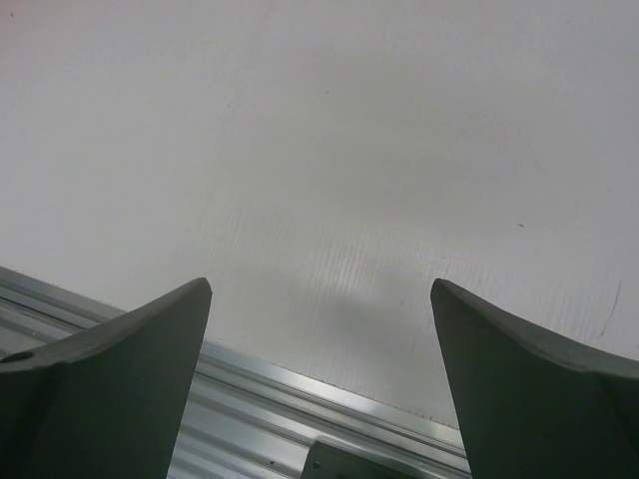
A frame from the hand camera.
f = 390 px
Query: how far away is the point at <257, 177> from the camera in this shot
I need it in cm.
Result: It's roughly 37.3 centimetres from the lens.
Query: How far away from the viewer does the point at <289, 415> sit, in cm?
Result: Looks like 34.9 centimetres.
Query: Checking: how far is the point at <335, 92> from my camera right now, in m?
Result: The point at <335, 92> sits about 0.369 metres away.
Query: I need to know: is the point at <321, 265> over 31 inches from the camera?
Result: No
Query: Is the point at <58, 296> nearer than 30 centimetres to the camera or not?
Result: No
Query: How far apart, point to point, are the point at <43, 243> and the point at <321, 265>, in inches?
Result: 11.7 inches or so.
